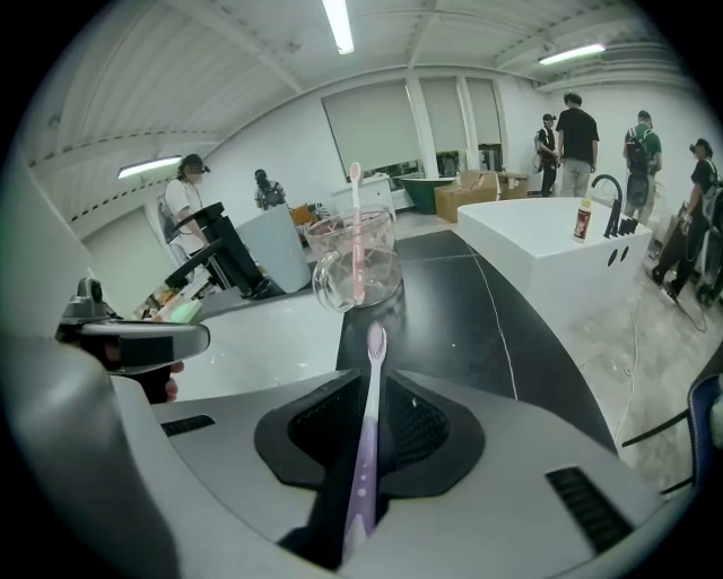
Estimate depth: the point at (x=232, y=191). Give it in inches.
Approx. 108.2in
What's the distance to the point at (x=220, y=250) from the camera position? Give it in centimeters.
Approx. 23.4cm
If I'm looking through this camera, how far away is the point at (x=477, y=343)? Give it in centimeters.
Approx. 11.9cm
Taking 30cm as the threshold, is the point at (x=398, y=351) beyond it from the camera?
No
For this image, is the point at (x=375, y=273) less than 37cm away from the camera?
Yes
